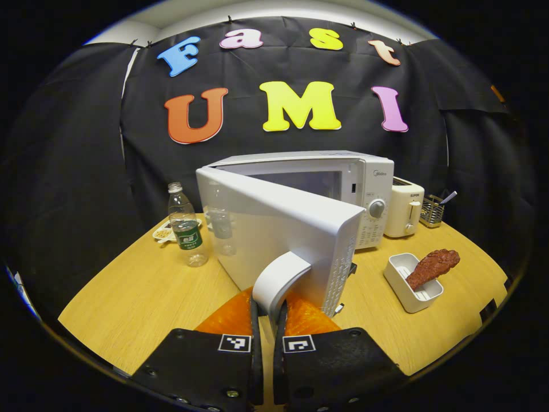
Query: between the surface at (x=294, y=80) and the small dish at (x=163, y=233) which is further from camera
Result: The surface at (x=294, y=80).
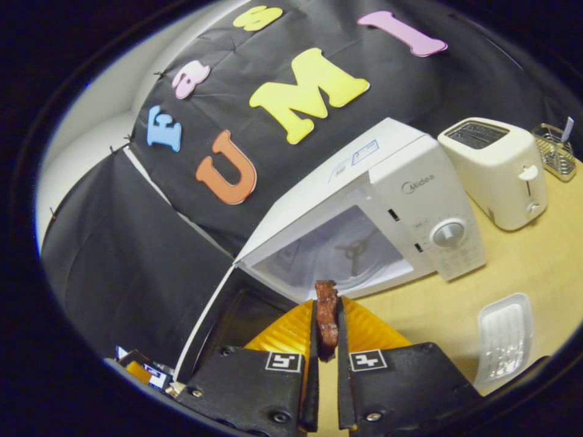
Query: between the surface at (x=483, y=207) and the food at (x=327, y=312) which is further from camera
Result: The surface at (x=483, y=207).
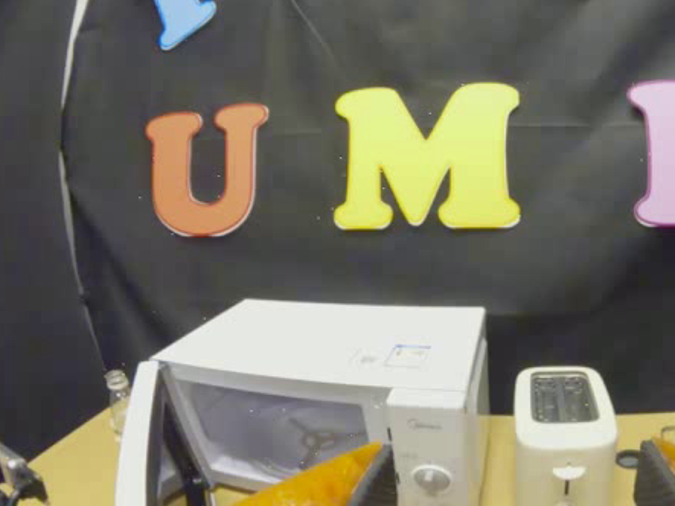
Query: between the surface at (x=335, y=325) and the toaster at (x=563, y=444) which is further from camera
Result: The surface at (x=335, y=325).
